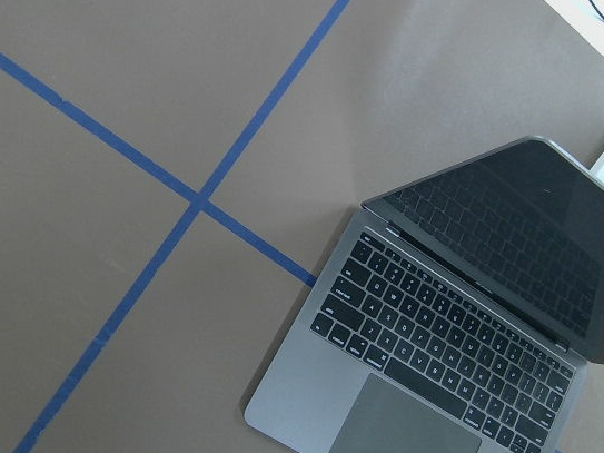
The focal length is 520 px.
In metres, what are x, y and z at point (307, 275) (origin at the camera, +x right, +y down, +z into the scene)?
(0.005, 0.044, 0.461)

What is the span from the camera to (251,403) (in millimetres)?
435

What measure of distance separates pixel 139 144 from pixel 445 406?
0.36 m

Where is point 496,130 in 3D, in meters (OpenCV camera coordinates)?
(0.198, -0.098, 0.533)

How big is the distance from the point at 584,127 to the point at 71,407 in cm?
57.2

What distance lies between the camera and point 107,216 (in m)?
0.41

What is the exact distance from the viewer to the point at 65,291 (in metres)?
0.40

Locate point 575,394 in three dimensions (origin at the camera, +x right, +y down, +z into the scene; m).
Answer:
(0.280, 0.172, 0.536)

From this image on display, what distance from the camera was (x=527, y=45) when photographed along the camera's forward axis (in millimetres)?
551

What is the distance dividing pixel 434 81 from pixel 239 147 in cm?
20.9

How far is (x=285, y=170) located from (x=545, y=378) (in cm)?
33.5

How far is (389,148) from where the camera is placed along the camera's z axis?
0.49 metres

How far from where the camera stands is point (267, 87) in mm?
461

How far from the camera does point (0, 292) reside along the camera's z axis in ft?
1.27

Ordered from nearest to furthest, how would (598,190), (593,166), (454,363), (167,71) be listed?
1. (598,190)
2. (167,71)
3. (454,363)
4. (593,166)

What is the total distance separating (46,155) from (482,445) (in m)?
0.47

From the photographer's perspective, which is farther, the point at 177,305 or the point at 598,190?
the point at 177,305

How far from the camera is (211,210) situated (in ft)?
1.44

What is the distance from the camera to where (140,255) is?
42.0 centimetres

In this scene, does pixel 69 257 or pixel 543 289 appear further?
pixel 543 289

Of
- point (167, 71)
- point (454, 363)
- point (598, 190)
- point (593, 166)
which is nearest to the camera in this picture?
point (598, 190)

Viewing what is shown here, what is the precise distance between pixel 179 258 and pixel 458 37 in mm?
353

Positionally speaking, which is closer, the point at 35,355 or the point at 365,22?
the point at 35,355
